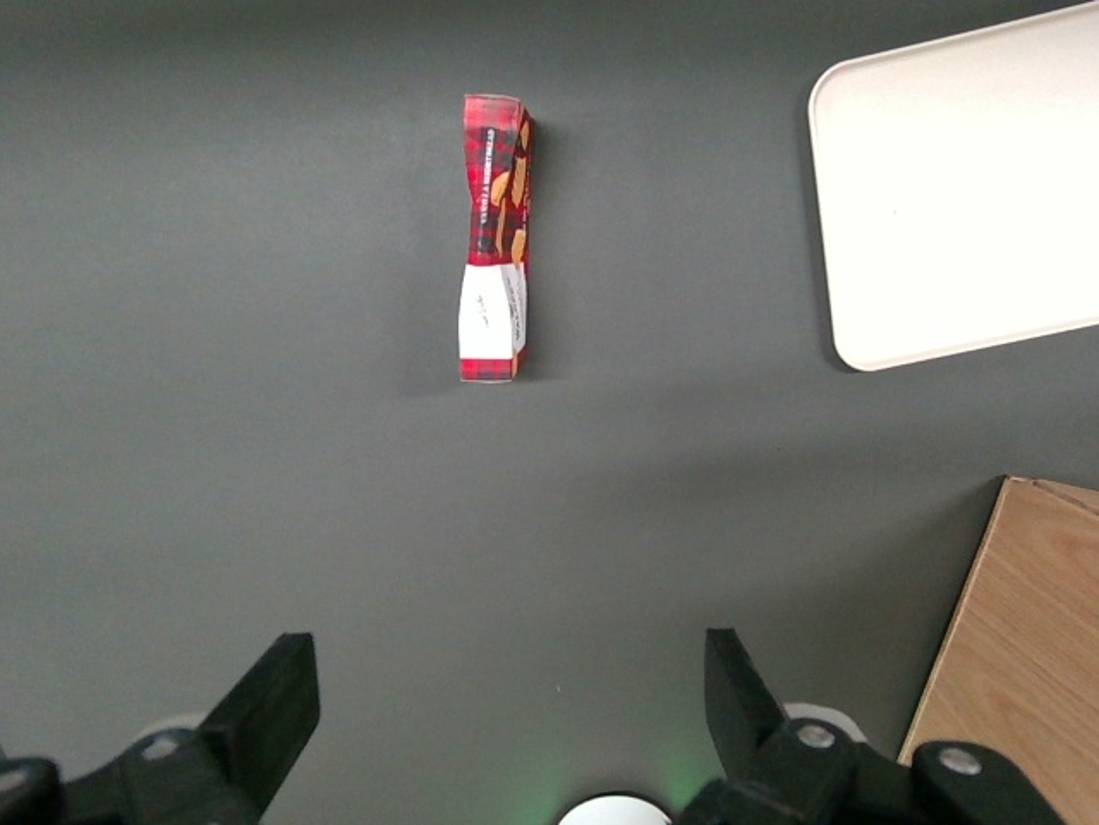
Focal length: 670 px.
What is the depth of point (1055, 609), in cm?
53.8
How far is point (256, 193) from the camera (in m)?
0.587
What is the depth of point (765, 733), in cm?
11.0
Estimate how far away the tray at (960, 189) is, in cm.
56.5
